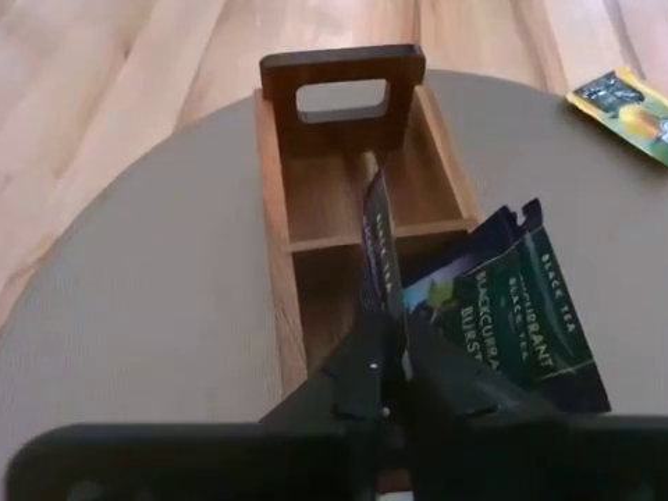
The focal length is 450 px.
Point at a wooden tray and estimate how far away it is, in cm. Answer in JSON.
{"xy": [322, 150], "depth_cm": 22.0}
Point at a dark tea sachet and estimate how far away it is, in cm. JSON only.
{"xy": [493, 298], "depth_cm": 13.6}
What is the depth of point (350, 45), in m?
0.294
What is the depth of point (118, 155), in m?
0.237
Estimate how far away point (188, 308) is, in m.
0.192
